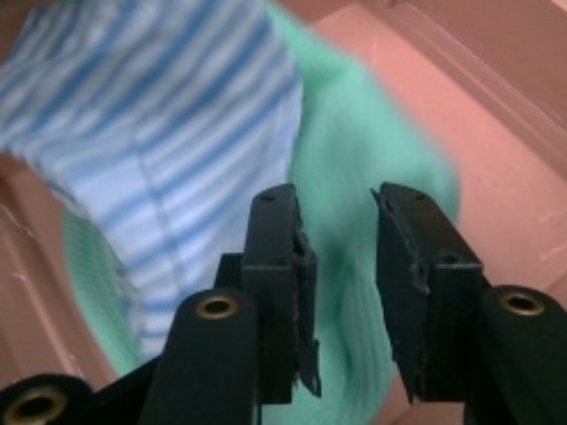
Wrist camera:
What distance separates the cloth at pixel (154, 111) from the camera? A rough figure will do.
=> 13 cm
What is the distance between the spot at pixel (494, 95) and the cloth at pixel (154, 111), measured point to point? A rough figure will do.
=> 18 cm
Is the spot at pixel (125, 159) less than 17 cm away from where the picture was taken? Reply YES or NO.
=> YES
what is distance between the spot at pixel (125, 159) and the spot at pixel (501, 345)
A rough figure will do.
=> 9 cm
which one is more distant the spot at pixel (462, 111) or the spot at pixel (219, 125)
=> the spot at pixel (462, 111)
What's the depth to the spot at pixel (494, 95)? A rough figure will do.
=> 24 cm
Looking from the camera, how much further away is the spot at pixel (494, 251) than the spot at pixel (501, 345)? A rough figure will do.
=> 14 cm
